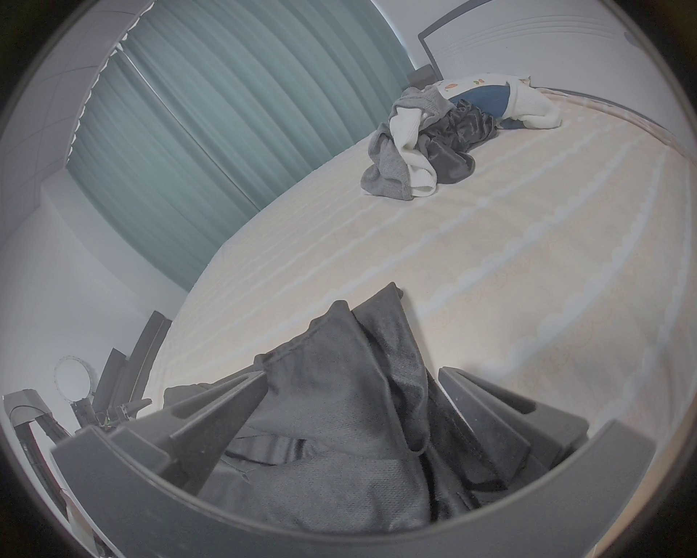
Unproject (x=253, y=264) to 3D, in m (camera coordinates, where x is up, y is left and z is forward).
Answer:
(0.041, 0.272, 0.503)

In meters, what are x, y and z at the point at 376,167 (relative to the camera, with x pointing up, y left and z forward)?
(0.226, -0.057, 0.347)

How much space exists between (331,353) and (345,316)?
0.115 ft

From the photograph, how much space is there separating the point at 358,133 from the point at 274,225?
113.4 cm

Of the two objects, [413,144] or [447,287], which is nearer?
[447,287]

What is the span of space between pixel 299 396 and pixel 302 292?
0.159m

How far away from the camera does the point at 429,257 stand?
0.190 meters

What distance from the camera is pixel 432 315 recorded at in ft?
0.496

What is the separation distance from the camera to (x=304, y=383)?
0.150 m

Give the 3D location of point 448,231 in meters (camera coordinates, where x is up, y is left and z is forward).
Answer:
(0.054, -0.115, 0.197)

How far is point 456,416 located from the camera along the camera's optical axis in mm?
94

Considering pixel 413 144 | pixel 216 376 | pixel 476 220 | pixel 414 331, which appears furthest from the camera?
pixel 216 376

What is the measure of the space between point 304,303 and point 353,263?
0.292 ft

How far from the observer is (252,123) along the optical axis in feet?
3.472

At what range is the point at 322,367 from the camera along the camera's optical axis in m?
0.152

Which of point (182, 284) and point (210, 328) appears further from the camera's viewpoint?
point (182, 284)

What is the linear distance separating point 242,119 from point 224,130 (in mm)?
168

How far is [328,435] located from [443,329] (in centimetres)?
11.7

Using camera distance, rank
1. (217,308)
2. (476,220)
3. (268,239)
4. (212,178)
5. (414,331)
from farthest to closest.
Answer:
(212,178) > (268,239) > (217,308) > (476,220) > (414,331)

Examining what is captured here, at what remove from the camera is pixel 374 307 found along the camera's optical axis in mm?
161

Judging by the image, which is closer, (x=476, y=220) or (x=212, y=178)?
(x=476, y=220)

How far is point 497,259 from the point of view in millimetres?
144

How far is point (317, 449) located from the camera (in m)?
0.111
